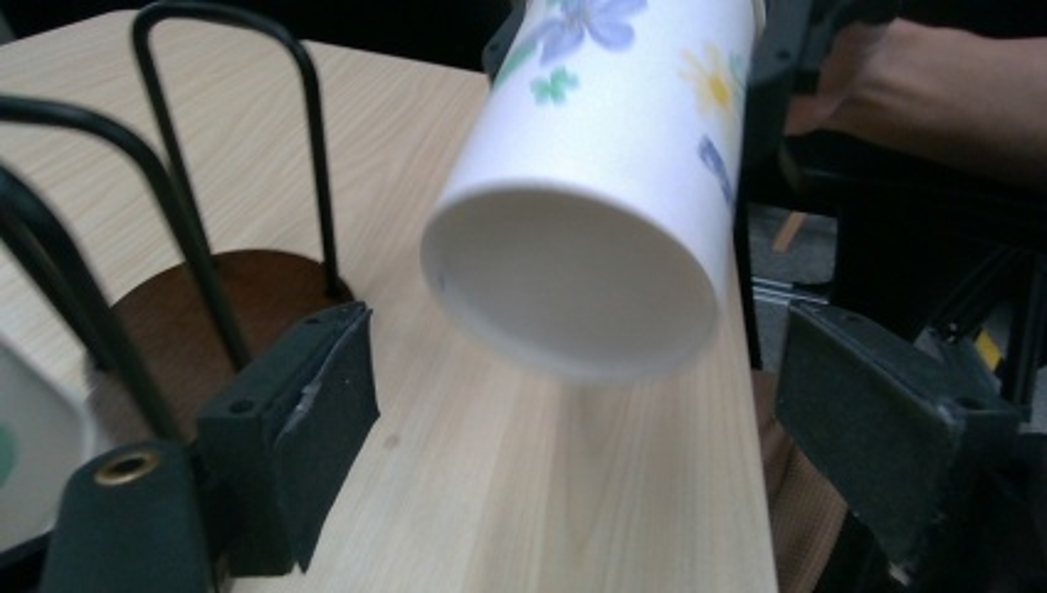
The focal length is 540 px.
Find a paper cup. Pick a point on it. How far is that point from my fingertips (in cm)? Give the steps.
Where the fingertips would meet: pixel (569, 332), depth: about 11.4 cm
Paper cup: pixel (576, 240), depth: about 8.8 cm
Forward = object depth - fingertip depth = 8.8 - 11.4 = -2.6 cm
Right of the fingertips: about -0.1 cm
Down from the fingertips: about -1.7 cm
Total distance = sqrt(forward^2 + right^2 + down^2) = sqrt((-2.6)^2 + (-0.1)^2 + (-1.7)^2) = 3.1 cm
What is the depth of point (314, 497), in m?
0.075
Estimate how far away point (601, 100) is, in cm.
8.9
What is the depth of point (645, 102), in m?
0.090
